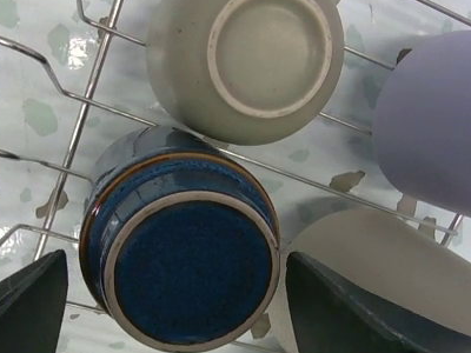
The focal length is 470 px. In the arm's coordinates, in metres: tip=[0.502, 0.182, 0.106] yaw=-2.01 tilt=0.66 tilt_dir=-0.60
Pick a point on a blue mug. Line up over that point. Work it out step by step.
Blue mug: at (179, 260)
Spot straight below the gripper: (175, 263)
Offset right in the image ≈ -0.002 m
Offset up in the image ≈ 0.008 m
Image right, in the arm's axes = (cos(yaw), sin(yaw)) = (cos(-2.01), sin(-2.01)) = (-0.425, -0.905)
Image up, in the arm's axes = (-sin(yaw), cos(yaw)) = (0.905, -0.425)
Move = offset right × image right + offset up × image up = -0.002 × (-0.425, -0.905) + 0.008 × (0.905, -0.425) = (0.008, -0.002) m
New position = tip + move = (0.502, 0.182) + (0.008, -0.002) = (0.510, 0.180) m
Length of the move = √(0.008² + (-0.002)²) = 0.008 m
Lined up already (within 0.02 m)? 0.008 < 0.02, so yes
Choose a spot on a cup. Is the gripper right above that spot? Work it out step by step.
Cup: at (245, 39)
Spot straight below the gripper: (175, 263)
Offset right in the image ≈ 0.022 m
Offset up in the image ≈ 0.069 m
Image right, in the arm's axes = (cos(yaw), sin(yaw)) = (cos(-2.01), sin(-2.01)) = (-0.425, -0.905)
Image up, in the arm's axes = (-sin(yaw), cos(yaw)) = (0.905, -0.425)
Move = offset right × image right + offset up × image up = 0.022 × (-0.425, -0.905) + 0.069 × (0.905, -0.425) = (0.053, -0.049) m
New position = tip + move = (0.502, 0.182) + (0.053, -0.049) = (0.555, 0.133) m
Length of the move = √(0.053² + (-0.049)²) = 0.072 m
Lined up (within 0.02 m)? 0.072 ≥ 0.02, so no
